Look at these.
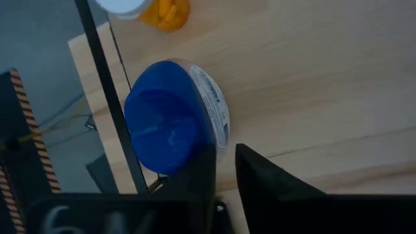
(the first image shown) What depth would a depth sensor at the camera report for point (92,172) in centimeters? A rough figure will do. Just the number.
138
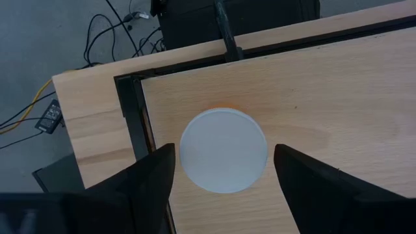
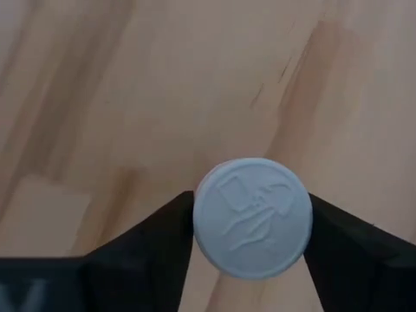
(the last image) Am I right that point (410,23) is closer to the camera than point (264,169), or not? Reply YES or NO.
NO
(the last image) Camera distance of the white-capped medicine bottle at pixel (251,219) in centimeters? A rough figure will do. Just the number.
8
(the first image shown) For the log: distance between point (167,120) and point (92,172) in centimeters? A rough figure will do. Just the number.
152
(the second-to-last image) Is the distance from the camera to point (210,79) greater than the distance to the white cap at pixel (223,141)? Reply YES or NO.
YES
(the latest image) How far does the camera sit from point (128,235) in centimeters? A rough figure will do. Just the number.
7
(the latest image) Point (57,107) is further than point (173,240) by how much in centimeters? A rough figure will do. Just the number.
10
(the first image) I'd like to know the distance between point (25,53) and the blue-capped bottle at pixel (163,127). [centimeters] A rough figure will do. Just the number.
200
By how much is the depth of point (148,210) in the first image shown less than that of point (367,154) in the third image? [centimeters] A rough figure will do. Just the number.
16
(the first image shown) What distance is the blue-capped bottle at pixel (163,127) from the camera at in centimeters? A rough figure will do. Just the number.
10
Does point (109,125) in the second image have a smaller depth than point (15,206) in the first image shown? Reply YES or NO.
YES
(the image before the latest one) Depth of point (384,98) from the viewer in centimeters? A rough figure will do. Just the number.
16
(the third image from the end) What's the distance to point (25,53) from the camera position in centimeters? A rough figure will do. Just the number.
152
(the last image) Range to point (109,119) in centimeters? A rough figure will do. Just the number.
18
